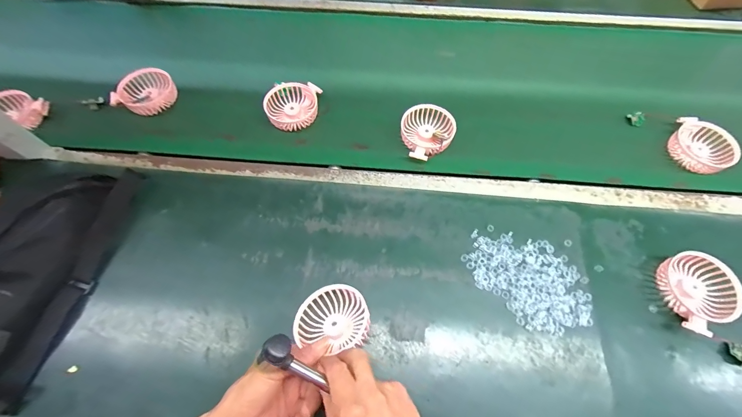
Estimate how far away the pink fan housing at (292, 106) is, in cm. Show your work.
Endpoints: (262, 106), (318, 106)
Physical size ≈ 9.8 cm
Size in the image = 318 - 262 = 56 px
Focal length ≈ 330 px
Distance from the camera = focal length × physical size / size in the image = 330 × 9.8 / 56 = 57.8 cm
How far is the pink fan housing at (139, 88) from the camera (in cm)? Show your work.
Endpoints: (109, 93), (177, 93)
Physical size ≈ 12.2 cm
Size in the image = 177 - 109 = 68 px
Distance from the camera = focal length × physical size / size in the image = 330 × 12.2 / 68 = 59.2 cm
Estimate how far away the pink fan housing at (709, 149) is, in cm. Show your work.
Endpoints: (666, 150), (741, 150)
Physical size ≈ 12.4 cm
Size in the image = 741 - 666 = 75 px
Distance from the camera = focal length × physical size / size in the image = 330 × 12.4 / 75 = 54.6 cm
